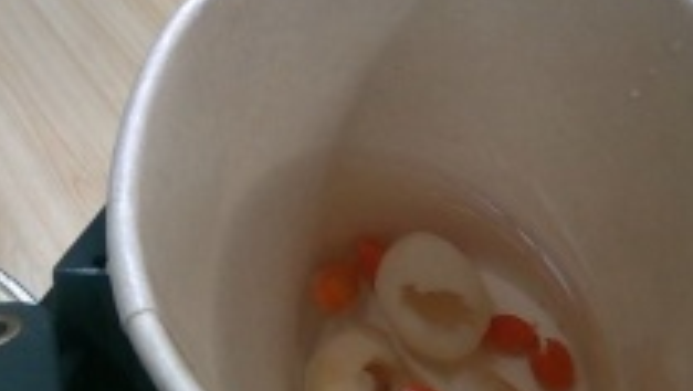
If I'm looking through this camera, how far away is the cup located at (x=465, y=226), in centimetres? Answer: 14.6 centimetres
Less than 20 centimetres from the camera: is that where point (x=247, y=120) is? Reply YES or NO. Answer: YES
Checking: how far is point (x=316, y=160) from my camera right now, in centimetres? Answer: 12.6 centimetres
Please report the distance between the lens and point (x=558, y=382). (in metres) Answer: 0.130 metres
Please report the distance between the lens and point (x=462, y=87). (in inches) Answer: 4.9 inches
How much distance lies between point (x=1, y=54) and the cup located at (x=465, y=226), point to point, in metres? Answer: 0.418 metres
